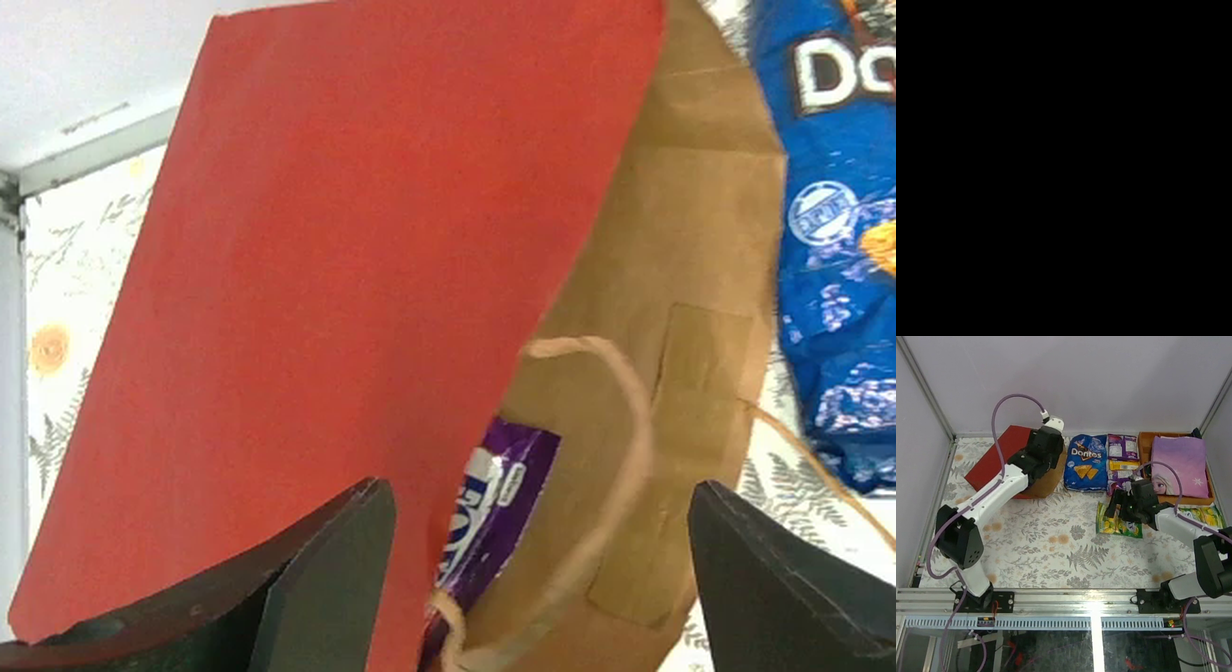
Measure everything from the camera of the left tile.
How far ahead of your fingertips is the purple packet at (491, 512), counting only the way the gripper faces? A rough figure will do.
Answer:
11 cm.
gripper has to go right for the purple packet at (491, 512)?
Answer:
No.
